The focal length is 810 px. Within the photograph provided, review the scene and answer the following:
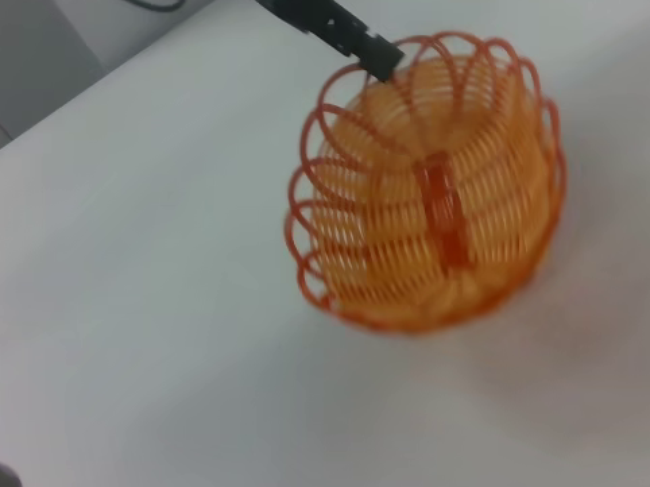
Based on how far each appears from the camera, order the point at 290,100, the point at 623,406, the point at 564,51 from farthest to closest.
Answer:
the point at 290,100, the point at 564,51, the point at 623,406

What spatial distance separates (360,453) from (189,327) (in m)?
0.16

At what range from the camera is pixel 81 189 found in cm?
66.4

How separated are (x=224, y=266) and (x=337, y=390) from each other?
0.461 feet

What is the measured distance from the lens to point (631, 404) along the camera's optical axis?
0.33 metres

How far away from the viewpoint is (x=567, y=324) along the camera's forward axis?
364 mm

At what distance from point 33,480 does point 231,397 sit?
125 mm

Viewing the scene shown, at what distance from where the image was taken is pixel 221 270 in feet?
1.66

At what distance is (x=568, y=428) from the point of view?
331 millimetres

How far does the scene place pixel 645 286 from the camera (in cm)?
35.9

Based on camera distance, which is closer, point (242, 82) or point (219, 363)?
point (219, 363)

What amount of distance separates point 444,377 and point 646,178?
14.0 centimetres

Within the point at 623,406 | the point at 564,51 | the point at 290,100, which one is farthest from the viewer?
the point at 290,100

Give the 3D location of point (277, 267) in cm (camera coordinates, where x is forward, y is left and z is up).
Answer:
(48.2, 2.8, -1.4)

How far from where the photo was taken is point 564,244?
1.296 feet

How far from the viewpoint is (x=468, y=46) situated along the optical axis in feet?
1.79

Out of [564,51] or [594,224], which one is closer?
[594,224]

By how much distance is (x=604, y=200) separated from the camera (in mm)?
402

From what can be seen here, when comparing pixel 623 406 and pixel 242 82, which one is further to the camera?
pixel 242 82

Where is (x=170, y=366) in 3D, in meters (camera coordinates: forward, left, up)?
(0.467, 0.088, -0.070)

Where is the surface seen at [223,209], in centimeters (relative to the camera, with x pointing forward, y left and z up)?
(55.0, 6.9, 2.3)

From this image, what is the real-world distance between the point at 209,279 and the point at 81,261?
133 mm

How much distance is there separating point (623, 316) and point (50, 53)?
92.0 centimetres
